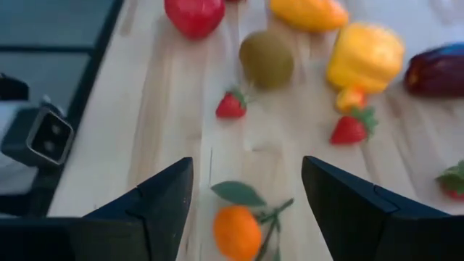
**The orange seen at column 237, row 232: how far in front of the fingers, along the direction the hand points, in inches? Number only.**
1.9

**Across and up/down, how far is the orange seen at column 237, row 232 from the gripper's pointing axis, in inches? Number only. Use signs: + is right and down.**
[-0.2, 3.3]

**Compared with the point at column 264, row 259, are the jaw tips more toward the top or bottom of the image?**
top

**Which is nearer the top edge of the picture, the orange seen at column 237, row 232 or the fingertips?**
the fingertips

